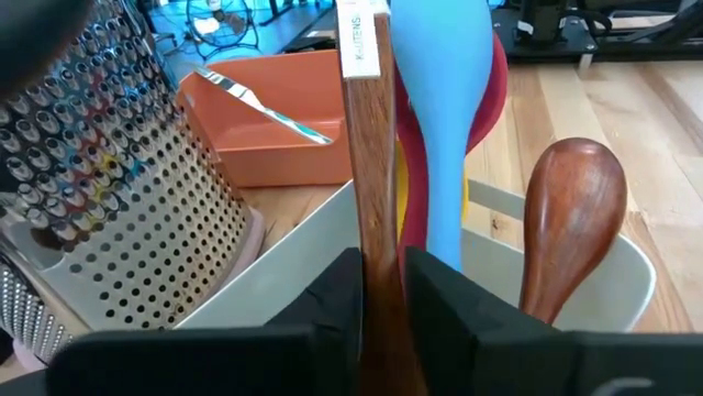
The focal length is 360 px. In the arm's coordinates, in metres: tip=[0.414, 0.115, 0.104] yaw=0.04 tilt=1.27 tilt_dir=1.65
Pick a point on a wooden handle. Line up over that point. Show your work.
Wooden handle: at (369, 165)
Going straight down, the gripper lands at: (386, 263)
Error right in the picture ≈ -0.002 m
Error up in the picture ≈ 0.002 m
Picture right, in the arm's axes = (cos(yaw), sin(yaw)) = (cos(0.04), sin(0.04)) = (0.999, 0.040)
Picture up, in the arm's axes = (-sin(yaw), cos(yaw)) = (-0.040, 0.999)
Move = error right × picture right + error up × picture up = -0.002 × (0.999, 0.040) + 0.002 × (-0.040, 0.999) = (-0.002, 0.002) m
New position = tip + move = (0.414, 0.115) + (-0.002, 0.002) = (0.412, 0.117) m
Distance to move = √((-0.002)² + 0.002²) = 0.003 m
Lined up to begin with (within 0.02 m)? 0.003 < 0.02, so yes
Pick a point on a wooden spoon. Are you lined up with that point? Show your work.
Wooden spoon: at (569, 220)
Going straight down, the gripper lands at: (386, 263)
Error right in the picture ≈ 0.074 m
Error up in the picture ≈ 0.032 m
Picture right, in the arm's axes = (cos(yaw), sin(yaw)) = (cos(0.04), sin(0.04)) = (0.999, 0.040)
Picture up, in the arm's axes = (-sin(yaw), cos(yaw)) = (-0.040, 0.999)
Move = error right × picture right + error up × picture up = 0.074 × (0.999, 0.040) + 0.032 × (-0.040, 0.999) = (0.073, 0.035) m
New position = tip + move = (0.414, 0.115) + (0.073, 0.035) = (0.487, 0.150) m
Distance to move = √(0.073² + 0.035²) = 0.081 m
Lined up (within 0.02 m)? 0.081 ≥ 0.02, so no
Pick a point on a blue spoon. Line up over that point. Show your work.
Blue spoon: at (446, 121)
Going straight down, the gripper lands at: (386, 263)
Error right in the picture ≈ 0.026 m
Error up in the picture ≈ 0.040 m
Picture right, in the arm's axes = (cos(yaw), sin(yaw)) = (cos(0.04), sin(0.04)) = (0.999, 0.040)
Picture up, in the arm's axes = (-sin(yaw), cos(yaw)) = (-0.040, 0.999)
Move = error right × picture right + error up × picture up = 0.026 × (0.999, 0.040) + 0.040 × (-0.040, 0.999) = (0.024, 0.041) m
New position = tip + move = (0.414, 0.115) + (0.024, 0.041) = (0.438, 0.156) m
Distance to move = √(0.024² + 0.041²) = 0.048 m
Lined up to begin with (within 0.02 m)? 0.048 ≥ 0.02, so no
